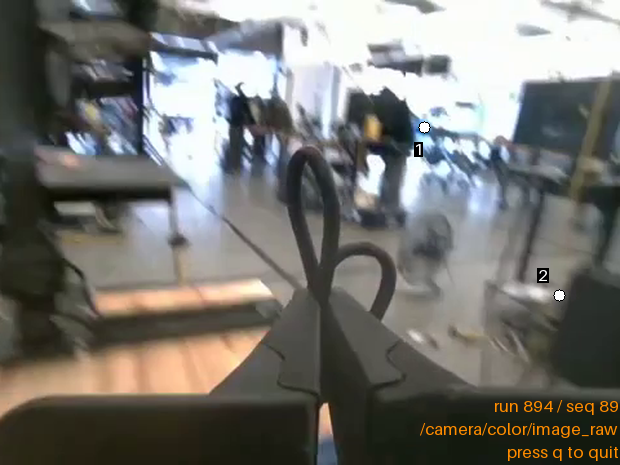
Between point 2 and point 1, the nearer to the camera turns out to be point 2.
